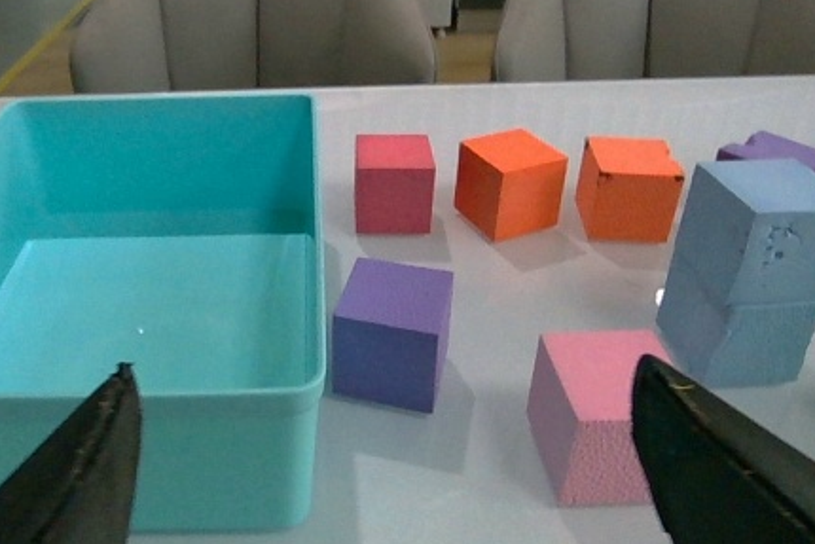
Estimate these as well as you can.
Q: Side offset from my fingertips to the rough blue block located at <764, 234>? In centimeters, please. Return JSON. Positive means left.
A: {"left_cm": -23.4}
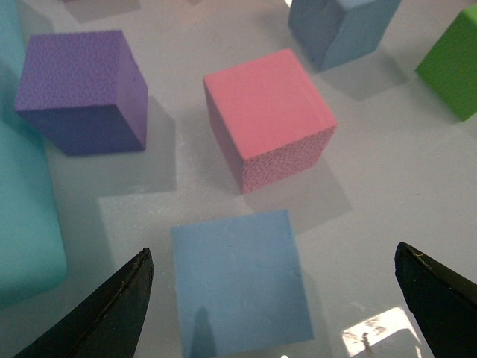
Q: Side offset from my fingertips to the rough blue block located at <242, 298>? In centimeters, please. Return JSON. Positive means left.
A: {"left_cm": 0.7}
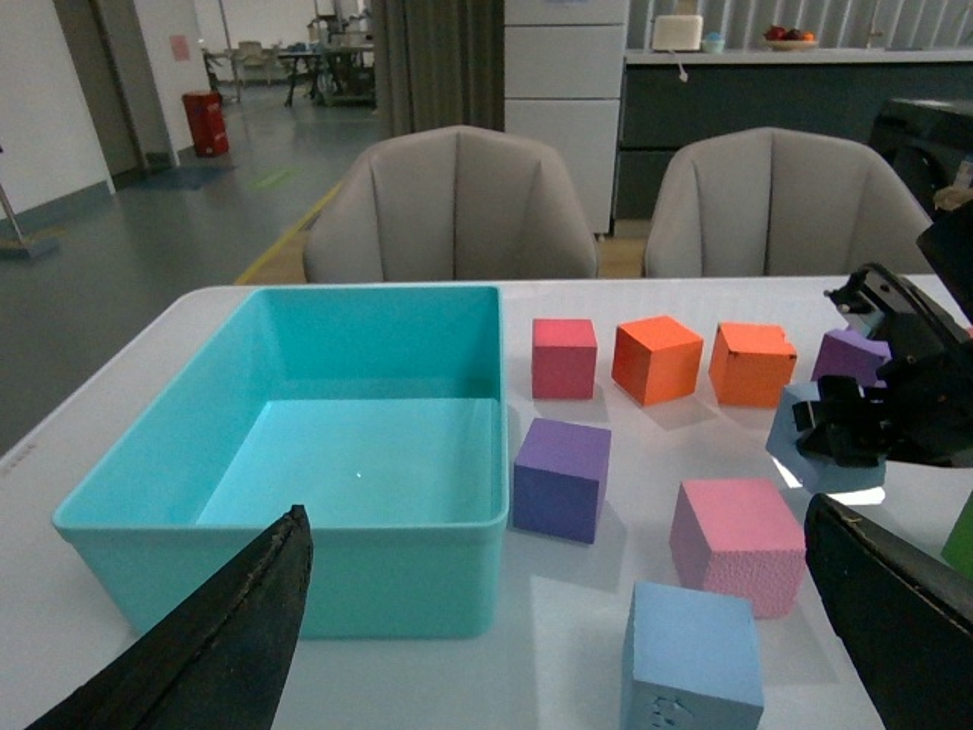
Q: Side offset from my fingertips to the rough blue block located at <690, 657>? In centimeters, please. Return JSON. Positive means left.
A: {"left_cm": -8.8}
